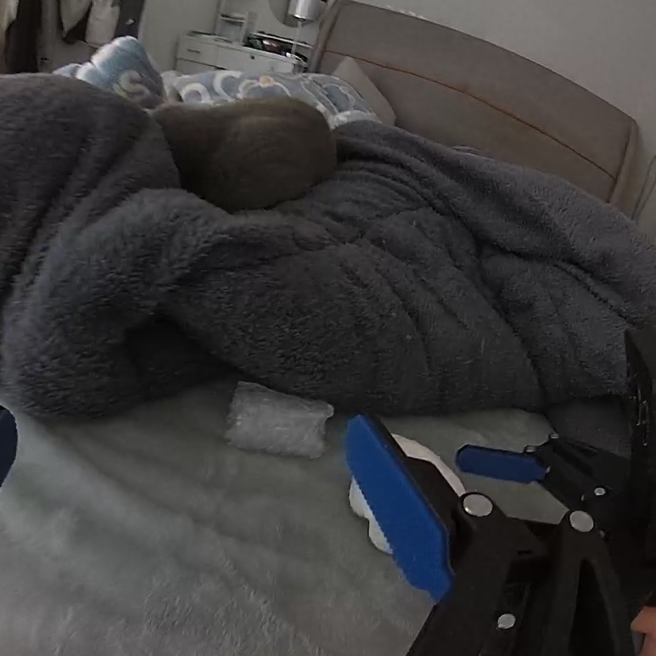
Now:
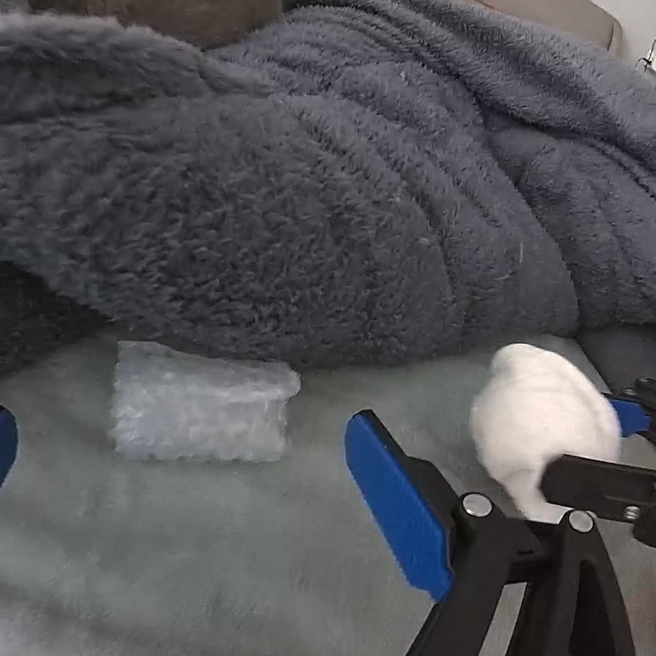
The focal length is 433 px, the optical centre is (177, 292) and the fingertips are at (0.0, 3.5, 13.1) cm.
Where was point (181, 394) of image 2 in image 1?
[271, 410]
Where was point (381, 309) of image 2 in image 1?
[381, 375]
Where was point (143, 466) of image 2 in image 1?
[243, 453]
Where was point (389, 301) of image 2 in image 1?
[386, 371]
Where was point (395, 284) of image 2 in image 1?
[390, 361]
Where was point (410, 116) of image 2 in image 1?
[413, 256]
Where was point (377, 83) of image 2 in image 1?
[394, 232]
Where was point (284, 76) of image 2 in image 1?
[334, 228]
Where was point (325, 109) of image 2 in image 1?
[357, 257]
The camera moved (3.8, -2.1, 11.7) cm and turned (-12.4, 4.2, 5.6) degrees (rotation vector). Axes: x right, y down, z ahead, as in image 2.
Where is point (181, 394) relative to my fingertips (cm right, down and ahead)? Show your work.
Match in image 1: (271, 410)
Lens distortion: small
Corrected for the turn = (271, 410) rotated by (12.4, -4.2, -5.6) degrees = (242, 305)
Disparity in y = 305 − 394 = -89 px
Pixels from centre = 305 − 292 = 13 px
Depth = (focal length × move down − pixels from centre × move ahead) / disparity = (433 × (-2.1) − 13 × 11.7) / (-89) = (-909.3 − 152.1) / (-89) = -1061.4 / (-89) = 11.9 cm
Right of the camera = (x − centre x) × depth / focal length = (181 − 177) × 11.9 / 433 = 0.1 cm
Down from the camera = (y − centre y) × depth / focal length = (394 − 292) × 11.9 / 433 = 2.8 cm
From the fingertips = (right, down, depth) − fingertips = (0.1, 2.8, 11.9) − (0.0, 3.5, 13.1) = (0.1, -0.7, -1.2) cm
Between the fingers? yes
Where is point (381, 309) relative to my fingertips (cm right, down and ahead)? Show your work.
Match in image 1: (381, 375)
Lens distortion: too large to triangulate
Depth by eye ≈ 13.8 cm
Right of the camera ≈ 7.1 cm
Down from the camera ≈ 0.6 cm
From the fingertips = (right, down, depth) − fingertips = (7.1, 0.6, 13.8) − (0.0, 3.5, 13.1) = (7.1, -2.9, 0.7) cm
Between the fingers? no
